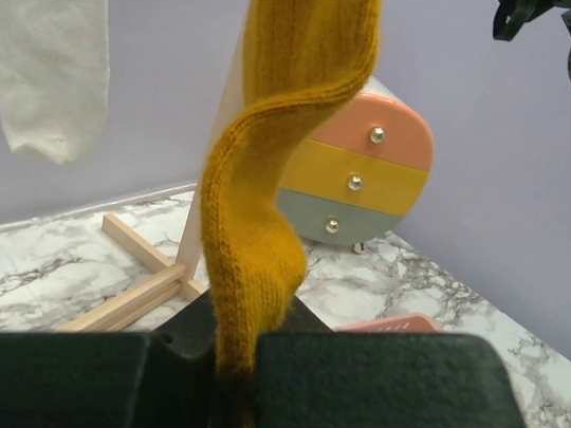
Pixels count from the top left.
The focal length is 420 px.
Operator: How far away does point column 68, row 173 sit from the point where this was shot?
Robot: Depth: 51.2 centimetres.
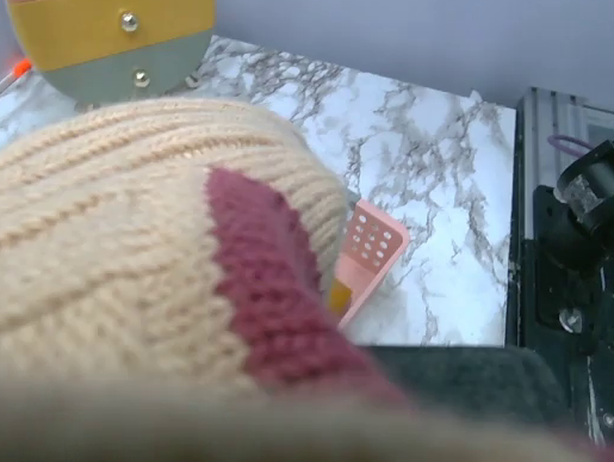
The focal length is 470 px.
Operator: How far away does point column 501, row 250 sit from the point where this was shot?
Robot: Depth: 54.7 centimetres.
